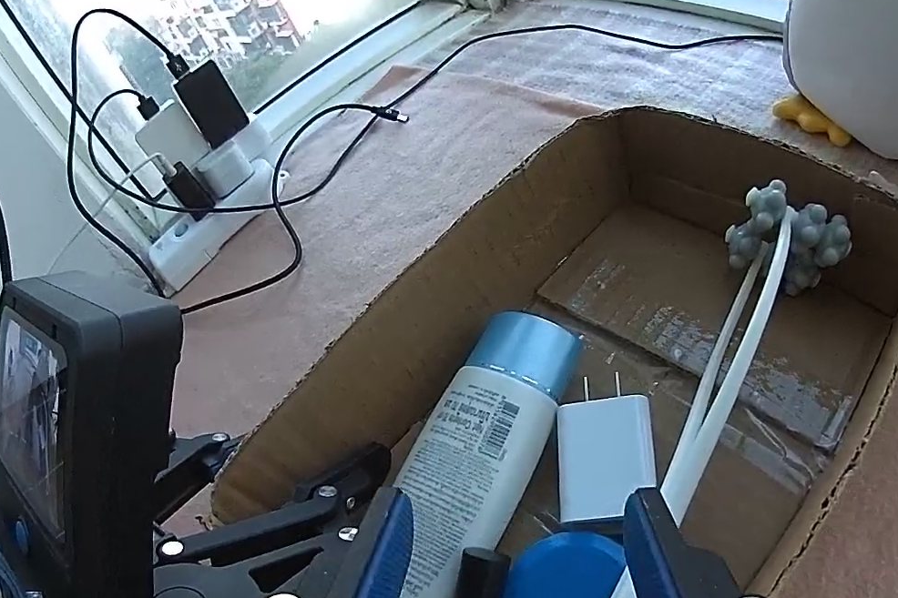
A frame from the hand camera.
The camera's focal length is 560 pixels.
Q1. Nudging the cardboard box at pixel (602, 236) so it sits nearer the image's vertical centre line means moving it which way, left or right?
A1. left

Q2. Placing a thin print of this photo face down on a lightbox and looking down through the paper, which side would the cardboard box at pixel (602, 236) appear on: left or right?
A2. left

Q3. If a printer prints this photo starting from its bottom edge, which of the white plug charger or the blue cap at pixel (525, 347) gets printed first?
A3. the white plug charger

